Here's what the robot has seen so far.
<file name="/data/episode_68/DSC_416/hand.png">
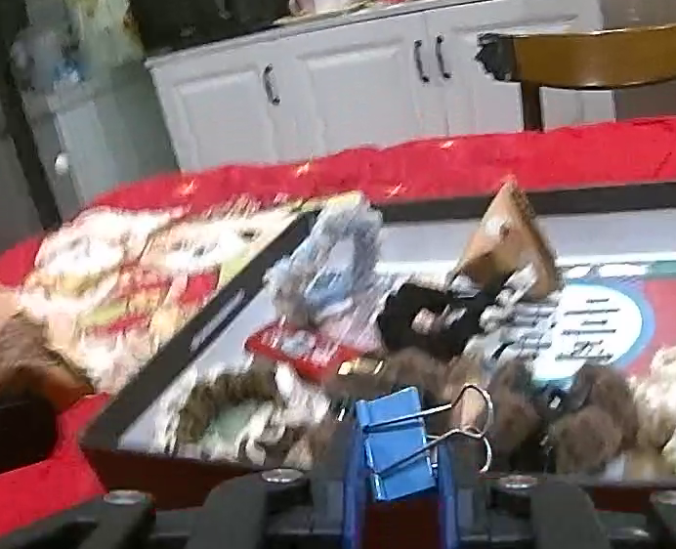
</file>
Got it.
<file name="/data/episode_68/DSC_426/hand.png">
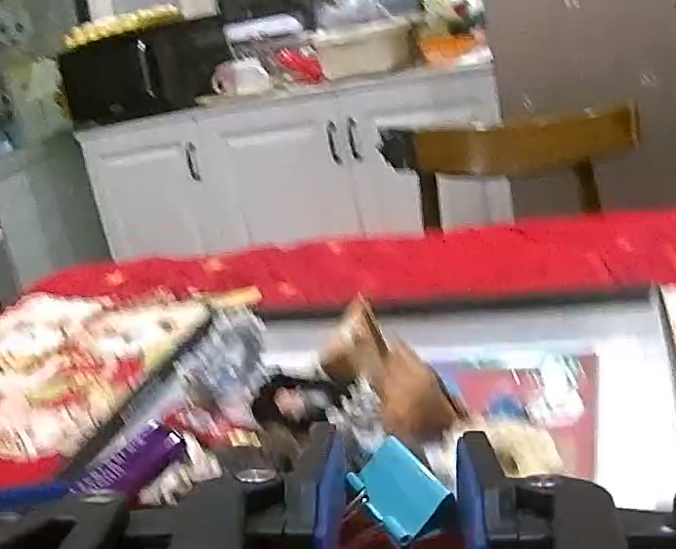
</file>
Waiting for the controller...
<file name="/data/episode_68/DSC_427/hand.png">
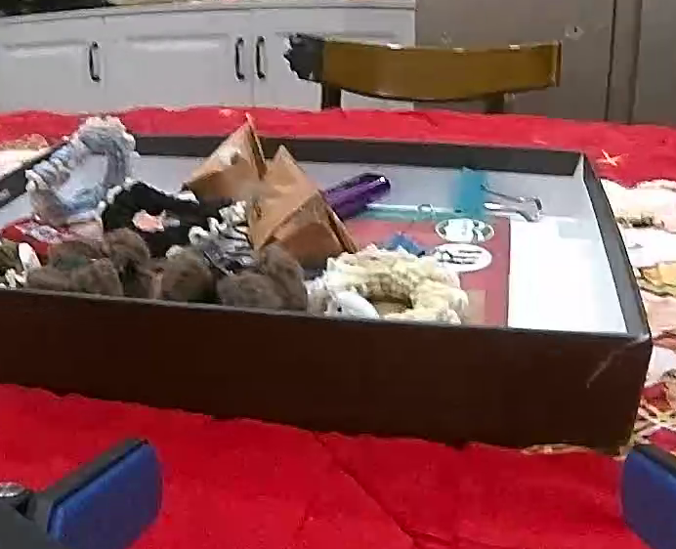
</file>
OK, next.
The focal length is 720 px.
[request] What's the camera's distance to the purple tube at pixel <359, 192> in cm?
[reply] 39.7
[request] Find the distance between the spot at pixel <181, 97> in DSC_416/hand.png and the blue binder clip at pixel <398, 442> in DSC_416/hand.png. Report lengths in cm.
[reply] 218.6
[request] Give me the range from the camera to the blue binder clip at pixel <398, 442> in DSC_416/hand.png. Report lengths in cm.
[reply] 13.7
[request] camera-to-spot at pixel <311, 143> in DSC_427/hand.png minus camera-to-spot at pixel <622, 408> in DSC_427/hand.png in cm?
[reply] 21.6
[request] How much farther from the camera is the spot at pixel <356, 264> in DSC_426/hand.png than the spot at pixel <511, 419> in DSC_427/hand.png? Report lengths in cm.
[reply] 46.2
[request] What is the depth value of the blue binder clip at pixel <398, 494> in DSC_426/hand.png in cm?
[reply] 13.1
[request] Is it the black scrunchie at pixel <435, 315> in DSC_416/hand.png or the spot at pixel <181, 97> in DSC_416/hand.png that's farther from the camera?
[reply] spot at pixel <181, 97> in DSC_416/hand.png
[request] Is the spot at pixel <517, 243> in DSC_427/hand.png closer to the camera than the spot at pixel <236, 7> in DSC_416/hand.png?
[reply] Yes
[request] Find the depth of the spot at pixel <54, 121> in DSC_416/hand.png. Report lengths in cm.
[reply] 197.4
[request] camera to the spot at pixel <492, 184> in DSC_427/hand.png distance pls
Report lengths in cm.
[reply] 40.4
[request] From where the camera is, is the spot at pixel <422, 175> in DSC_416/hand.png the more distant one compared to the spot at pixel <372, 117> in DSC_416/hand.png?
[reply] No
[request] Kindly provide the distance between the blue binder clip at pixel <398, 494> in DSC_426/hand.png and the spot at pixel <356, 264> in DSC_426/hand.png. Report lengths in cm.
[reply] 55.4
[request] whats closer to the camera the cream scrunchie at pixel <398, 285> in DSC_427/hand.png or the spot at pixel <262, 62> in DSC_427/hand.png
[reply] cream scrunchie at pixel <398, 285> in DSC_427/hand.png
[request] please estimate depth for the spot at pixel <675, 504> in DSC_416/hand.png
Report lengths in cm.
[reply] 8.4
